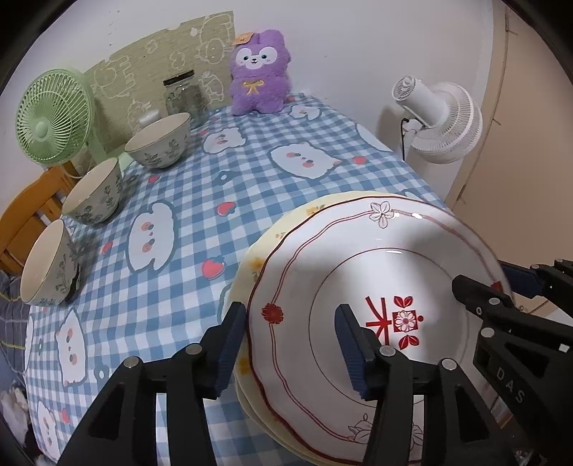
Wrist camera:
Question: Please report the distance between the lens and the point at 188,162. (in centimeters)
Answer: 31.9 centimeters

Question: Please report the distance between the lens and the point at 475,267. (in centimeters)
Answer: 11.7 centimeters

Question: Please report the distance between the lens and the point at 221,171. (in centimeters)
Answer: 28.7 centimeters

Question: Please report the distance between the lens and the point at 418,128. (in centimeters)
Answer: 48.1 centimeters

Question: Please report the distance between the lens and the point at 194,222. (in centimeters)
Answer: 23.4 centimeters

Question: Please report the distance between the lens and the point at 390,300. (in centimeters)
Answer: 13.6 centimeters

